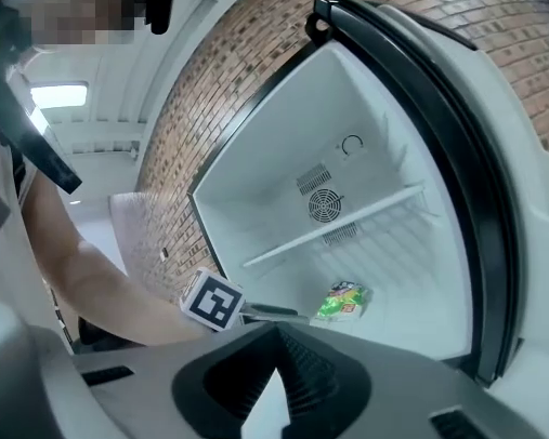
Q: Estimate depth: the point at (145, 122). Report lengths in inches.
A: 51.6 in
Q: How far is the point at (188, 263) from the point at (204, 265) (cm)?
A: 21.7 cm
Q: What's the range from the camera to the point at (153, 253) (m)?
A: 1.612 m
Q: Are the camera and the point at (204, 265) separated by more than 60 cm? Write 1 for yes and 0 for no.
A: 1
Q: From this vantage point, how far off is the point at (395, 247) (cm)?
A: 28.4 cm
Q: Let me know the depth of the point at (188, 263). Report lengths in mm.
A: 1112 mm
